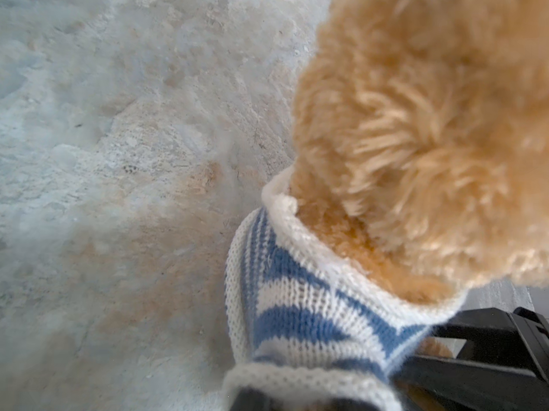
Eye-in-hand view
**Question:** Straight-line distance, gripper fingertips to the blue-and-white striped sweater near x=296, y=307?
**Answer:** ~3.0 centimetres

